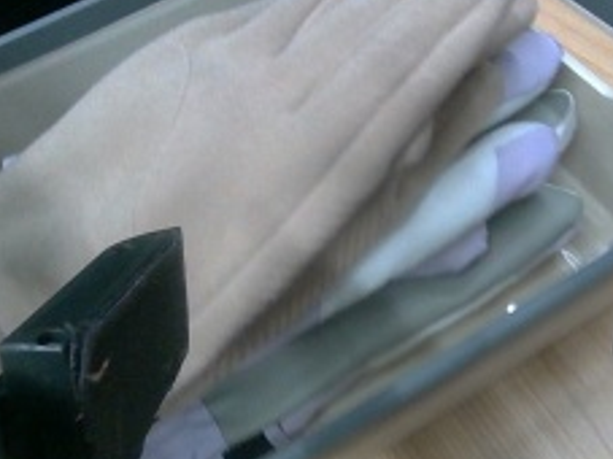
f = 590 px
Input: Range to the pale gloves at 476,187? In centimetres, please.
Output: 18.6 centimetres
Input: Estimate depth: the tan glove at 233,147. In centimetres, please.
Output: 16.1 centimetres
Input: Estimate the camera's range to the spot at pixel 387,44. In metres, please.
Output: 0.156 metres
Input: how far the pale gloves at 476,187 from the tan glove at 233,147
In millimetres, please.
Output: 79 millimetres
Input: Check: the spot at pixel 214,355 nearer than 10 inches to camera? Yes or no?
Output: yes
